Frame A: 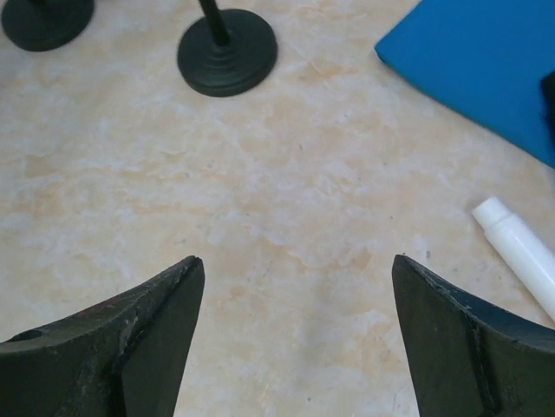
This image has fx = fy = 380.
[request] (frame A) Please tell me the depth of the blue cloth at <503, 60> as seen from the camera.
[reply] 341mm
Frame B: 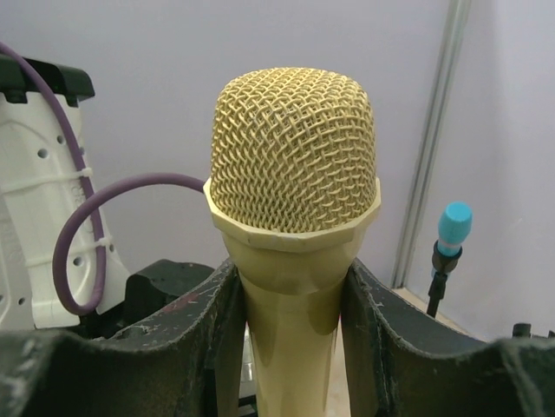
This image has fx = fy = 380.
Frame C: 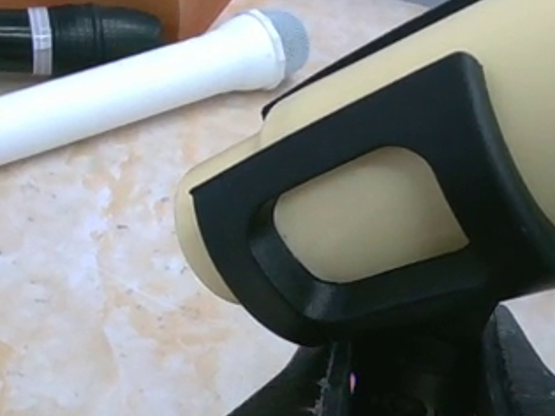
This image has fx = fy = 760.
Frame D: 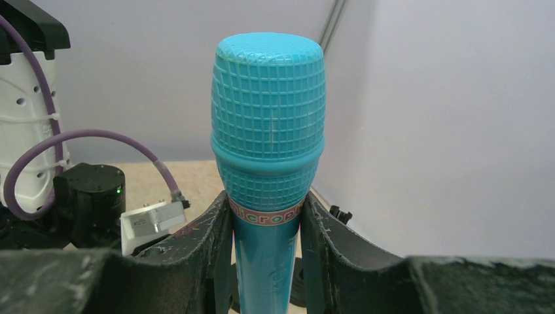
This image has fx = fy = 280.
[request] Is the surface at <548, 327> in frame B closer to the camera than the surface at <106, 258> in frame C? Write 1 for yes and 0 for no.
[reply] 0
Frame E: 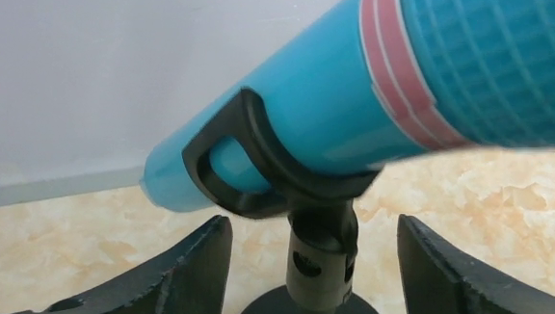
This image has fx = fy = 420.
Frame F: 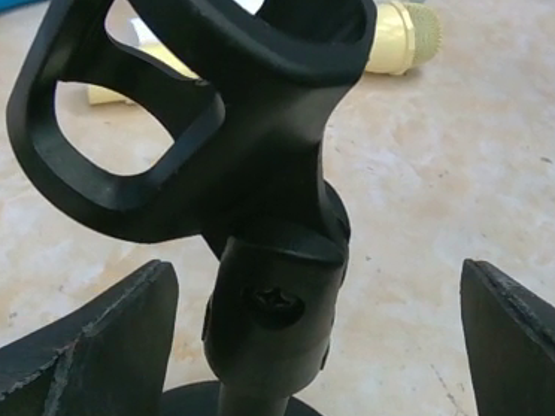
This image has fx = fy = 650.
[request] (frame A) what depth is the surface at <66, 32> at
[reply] 467mm
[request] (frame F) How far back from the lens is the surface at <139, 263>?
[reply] 307mm
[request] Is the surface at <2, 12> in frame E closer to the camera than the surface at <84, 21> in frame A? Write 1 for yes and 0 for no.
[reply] 1
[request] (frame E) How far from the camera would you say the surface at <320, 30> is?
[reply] 81mm
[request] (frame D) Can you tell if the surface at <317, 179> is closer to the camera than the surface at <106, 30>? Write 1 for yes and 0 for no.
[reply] 0
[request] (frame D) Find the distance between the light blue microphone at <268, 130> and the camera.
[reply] 91mm
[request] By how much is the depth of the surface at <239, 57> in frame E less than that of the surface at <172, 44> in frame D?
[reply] 356mm
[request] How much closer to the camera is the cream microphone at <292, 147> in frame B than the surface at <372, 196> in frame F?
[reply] 272mm
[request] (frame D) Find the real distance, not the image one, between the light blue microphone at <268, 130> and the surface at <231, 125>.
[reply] 12mm
